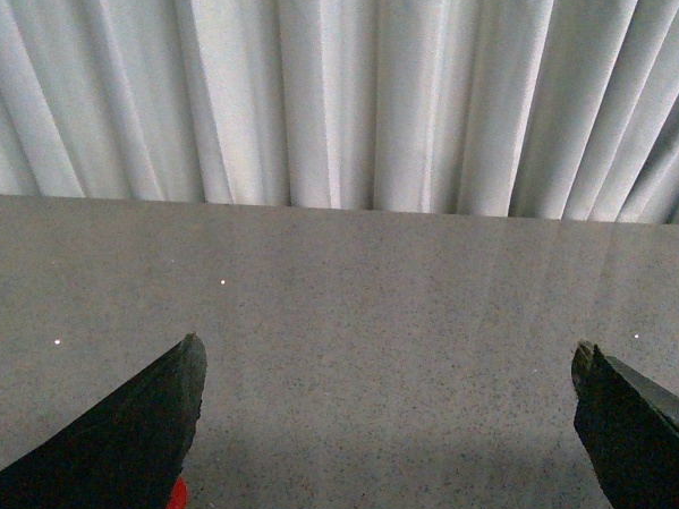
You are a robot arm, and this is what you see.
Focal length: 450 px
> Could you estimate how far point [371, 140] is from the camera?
The depth of point [371, 140] is 26.6 inches.
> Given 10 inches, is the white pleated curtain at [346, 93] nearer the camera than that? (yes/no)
No
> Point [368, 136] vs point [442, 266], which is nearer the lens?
Of point [368, 136] and point [442, 266], nearest the camera position is point [442, 266].
